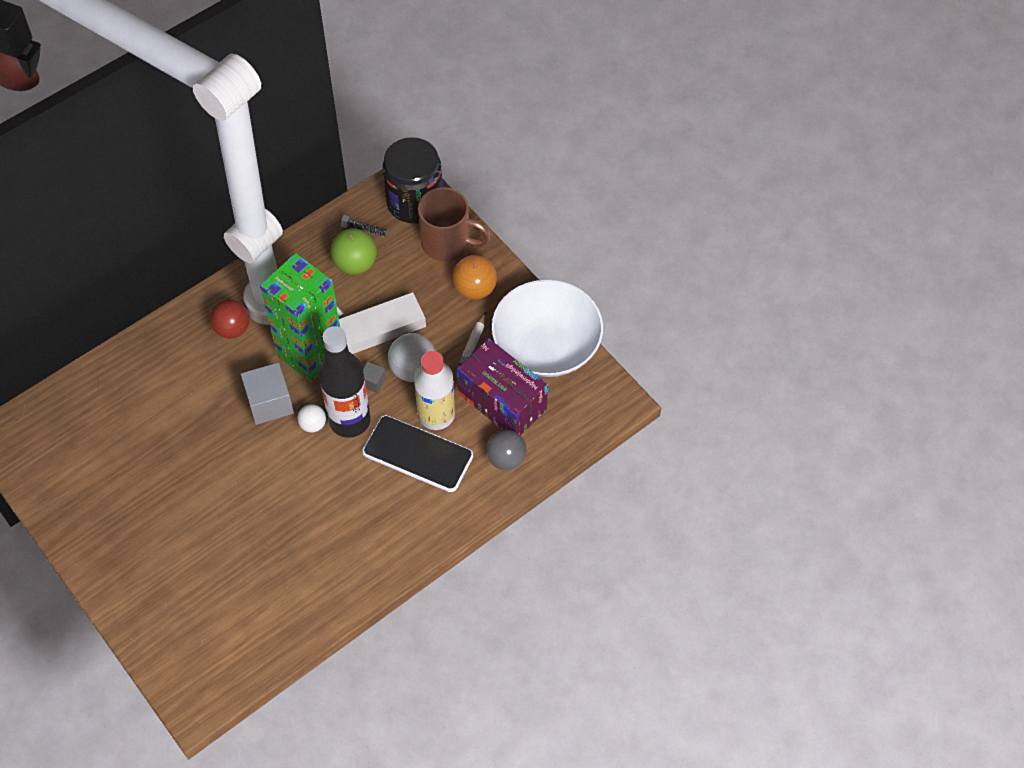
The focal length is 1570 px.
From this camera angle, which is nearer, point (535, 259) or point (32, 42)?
point (32, 42)

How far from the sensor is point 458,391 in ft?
7.399

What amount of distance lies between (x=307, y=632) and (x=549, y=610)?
90.5 centimetres

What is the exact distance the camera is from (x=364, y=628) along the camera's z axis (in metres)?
2.109

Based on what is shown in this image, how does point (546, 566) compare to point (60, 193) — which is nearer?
point (60, 193)

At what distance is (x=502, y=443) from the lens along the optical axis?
216.3 centimetres

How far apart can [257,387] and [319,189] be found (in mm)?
748

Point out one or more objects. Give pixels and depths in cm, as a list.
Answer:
- ball (506, 450): 216.0 cm

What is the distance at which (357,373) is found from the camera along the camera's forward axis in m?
2.108

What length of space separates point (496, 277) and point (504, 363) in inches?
6.88

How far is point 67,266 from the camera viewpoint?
8.355 feet

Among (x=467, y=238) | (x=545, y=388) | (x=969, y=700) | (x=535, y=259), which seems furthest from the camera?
(x=535, y=259)

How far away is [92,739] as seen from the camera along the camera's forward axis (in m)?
2.799

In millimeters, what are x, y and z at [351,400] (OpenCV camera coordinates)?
(-219, 22, 2138)

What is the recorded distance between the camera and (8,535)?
2990 mm

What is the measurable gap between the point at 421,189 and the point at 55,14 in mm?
1686

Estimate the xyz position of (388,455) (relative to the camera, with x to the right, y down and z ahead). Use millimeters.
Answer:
(-174, 100, 2207)

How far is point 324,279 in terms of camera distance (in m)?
2.129
